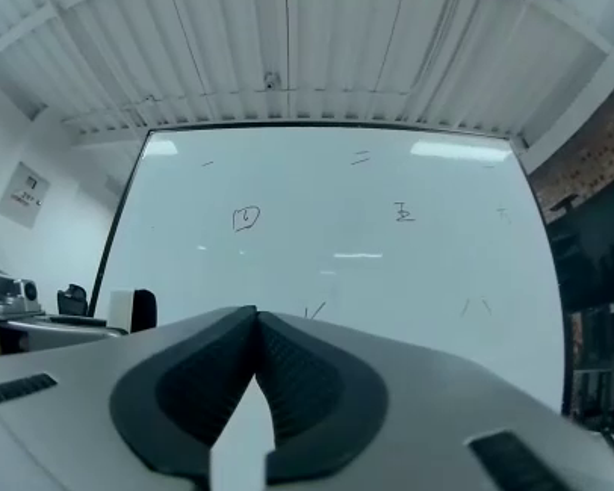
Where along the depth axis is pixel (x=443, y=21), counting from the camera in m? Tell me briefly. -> Estimated at 1.058 m.
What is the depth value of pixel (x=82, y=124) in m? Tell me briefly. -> Maybe 1.572 m.
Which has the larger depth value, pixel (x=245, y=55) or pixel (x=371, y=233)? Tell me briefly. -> pixel (x=245, y=55)
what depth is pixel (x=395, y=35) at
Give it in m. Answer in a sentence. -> The depth is 1.186 m.
